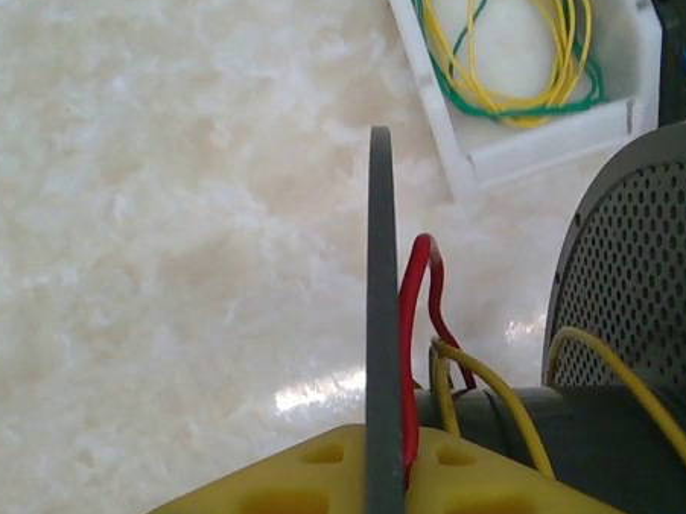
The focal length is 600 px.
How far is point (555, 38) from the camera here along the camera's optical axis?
13.89 inches

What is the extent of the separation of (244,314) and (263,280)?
25mm

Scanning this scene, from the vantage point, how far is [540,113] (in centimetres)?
33.4

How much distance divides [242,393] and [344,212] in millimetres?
132

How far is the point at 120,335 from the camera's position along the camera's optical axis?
1.331ft

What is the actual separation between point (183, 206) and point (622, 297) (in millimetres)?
317

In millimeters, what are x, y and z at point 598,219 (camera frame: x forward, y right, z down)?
(155, 68, -10)

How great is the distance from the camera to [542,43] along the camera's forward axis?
0.363 metres

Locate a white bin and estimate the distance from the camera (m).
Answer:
(545,149), 0.326 m

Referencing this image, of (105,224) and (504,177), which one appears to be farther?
(105,224)

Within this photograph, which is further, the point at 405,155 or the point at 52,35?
the point at 52,35

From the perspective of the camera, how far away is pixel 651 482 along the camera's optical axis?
106 millimetres

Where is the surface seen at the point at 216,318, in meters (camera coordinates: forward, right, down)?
(0.394, -0.081, 0.040)

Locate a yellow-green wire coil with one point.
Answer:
(571, 25)

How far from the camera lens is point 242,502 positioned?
72mm

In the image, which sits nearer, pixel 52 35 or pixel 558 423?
pixel 558 423

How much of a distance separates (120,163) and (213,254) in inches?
3.63

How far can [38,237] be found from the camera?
0.422 metres

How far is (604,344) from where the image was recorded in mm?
150
